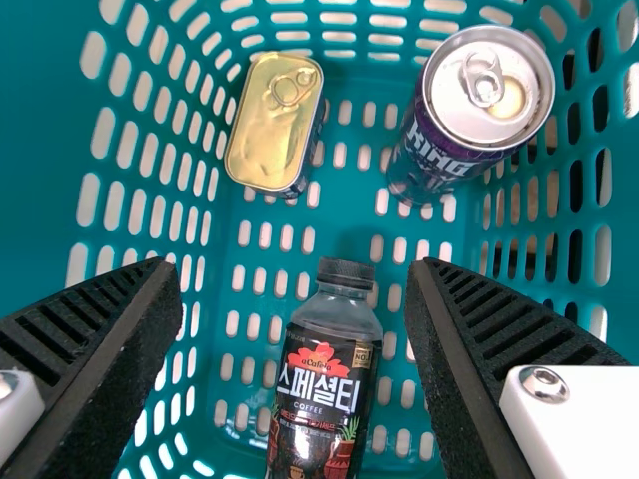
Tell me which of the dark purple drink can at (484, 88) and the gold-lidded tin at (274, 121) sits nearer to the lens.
the dark purple drink can
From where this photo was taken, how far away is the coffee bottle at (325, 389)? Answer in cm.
approx. 24 centimeters
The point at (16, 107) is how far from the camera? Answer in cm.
approx. 15 centimeters
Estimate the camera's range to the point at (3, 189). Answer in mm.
approx. 145 millimeters
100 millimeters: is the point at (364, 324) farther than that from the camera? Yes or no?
yes
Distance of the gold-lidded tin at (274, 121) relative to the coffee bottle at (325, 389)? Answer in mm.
approx. 185 millimeters
